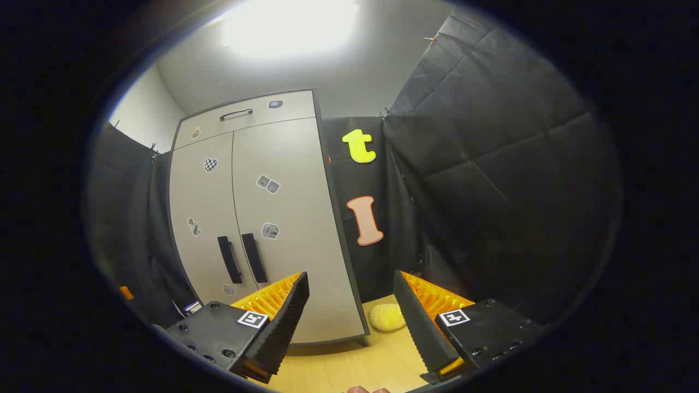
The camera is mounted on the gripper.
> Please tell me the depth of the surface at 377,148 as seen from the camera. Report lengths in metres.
1.157m
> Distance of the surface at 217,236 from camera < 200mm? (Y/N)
N
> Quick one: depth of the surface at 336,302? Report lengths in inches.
15.9in
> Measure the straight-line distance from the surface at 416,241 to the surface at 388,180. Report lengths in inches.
18.4in
